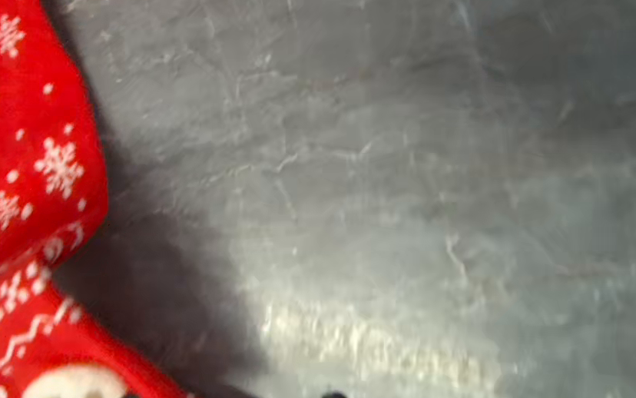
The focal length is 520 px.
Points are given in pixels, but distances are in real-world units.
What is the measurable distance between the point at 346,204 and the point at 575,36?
0.077 m

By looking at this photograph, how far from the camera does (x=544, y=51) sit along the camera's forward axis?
0.150m

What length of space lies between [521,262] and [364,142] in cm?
5.5

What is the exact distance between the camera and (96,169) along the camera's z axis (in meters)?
0.188

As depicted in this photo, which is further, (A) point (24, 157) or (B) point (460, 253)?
(A) point (24, 157)

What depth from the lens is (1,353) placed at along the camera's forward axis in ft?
0.573

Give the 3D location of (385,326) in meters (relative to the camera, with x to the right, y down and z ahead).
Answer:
(0.020, 0.037, 0.182)

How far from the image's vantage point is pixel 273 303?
19.0 centimetres

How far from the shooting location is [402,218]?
0.561ft

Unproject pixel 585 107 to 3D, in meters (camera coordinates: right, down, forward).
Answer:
(0.069, -0.024, 0.152)

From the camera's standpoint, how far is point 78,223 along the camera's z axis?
19.1 cm

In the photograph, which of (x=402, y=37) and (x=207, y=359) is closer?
(x=402, y=37)

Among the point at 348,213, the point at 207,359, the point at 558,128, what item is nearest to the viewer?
the point at 558,128

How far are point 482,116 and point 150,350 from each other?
5.89 inches

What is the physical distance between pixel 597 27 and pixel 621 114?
22mm

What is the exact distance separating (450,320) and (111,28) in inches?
5.87

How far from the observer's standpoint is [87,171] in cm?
18.8

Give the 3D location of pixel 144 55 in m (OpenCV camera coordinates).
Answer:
(-0.064, -0.049, 0.178)

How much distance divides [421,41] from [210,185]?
0.276 ft

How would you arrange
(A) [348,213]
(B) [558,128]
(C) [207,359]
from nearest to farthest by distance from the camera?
(B) [558,128] < (A) [348,213] < (C) [207,359]

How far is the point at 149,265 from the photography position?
0.656ft

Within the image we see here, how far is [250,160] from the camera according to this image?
0.178 meters
